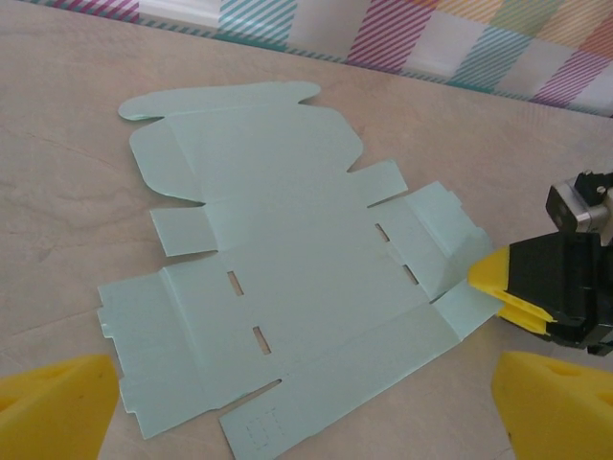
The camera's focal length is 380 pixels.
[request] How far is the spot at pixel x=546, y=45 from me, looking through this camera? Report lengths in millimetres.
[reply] 548 mm.
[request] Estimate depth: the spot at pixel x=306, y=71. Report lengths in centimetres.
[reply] 45.1 cm.
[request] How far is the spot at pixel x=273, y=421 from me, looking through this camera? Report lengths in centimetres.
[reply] 23.0 cm.
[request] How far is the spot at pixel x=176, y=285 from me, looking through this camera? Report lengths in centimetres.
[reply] 25.9 cm.
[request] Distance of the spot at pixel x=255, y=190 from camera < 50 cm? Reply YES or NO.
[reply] YES.
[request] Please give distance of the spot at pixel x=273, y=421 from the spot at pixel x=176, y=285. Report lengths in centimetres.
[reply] 10.9 cm.
